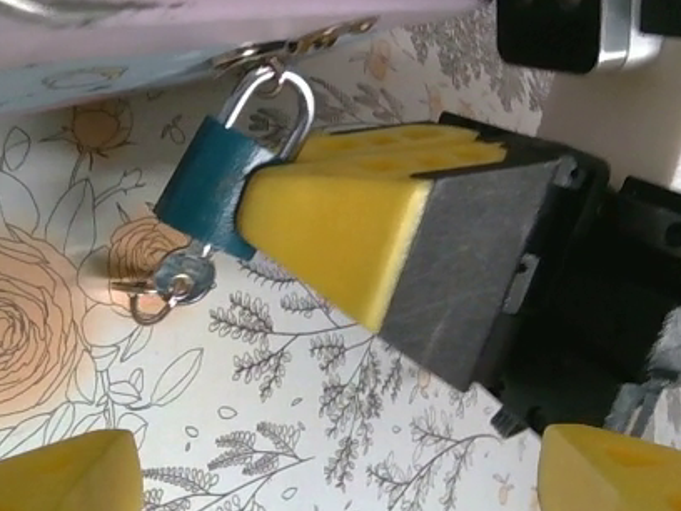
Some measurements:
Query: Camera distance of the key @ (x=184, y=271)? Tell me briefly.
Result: Maybe 14.4 cm.
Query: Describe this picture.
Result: A yellow-tipped gripper finger reaches toward a teal padlock hanging from a metal latch, with a key in the lock, above a white surface printed with flowers and leaves.
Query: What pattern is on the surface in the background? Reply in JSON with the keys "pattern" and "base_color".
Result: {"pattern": "flowers and leafy stems", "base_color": "white"}
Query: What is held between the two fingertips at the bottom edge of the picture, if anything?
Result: Nothing
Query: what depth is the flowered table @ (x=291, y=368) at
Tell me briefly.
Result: Maybe 21.0 cm.
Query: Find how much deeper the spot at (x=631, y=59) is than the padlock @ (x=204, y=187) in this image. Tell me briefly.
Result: My estimate is 2.5 cm.
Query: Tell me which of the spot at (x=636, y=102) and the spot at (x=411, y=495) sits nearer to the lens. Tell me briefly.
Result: Looks like the spot at (x=636, y=102).
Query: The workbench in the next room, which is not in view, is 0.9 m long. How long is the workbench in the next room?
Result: 0.9 m
